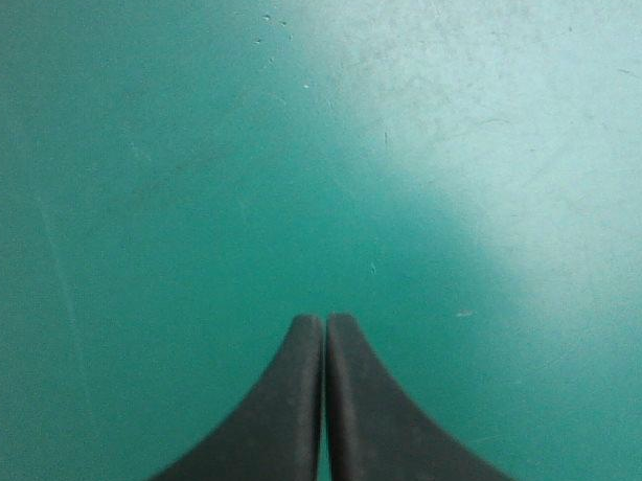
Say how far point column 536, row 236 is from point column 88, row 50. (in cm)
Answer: 25.9
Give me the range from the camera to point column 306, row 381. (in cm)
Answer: 8.8
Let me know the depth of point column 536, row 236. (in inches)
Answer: 9.6
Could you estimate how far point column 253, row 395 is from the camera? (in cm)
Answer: 8.4
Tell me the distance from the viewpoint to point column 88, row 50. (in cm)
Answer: 29.0
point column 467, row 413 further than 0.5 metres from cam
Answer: No.
